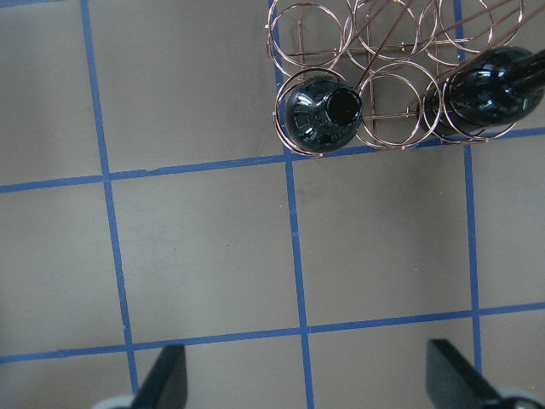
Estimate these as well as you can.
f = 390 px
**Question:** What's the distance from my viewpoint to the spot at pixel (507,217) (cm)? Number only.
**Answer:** 53

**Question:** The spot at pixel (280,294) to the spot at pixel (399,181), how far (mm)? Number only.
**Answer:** 224

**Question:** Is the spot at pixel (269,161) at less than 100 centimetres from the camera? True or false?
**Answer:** true

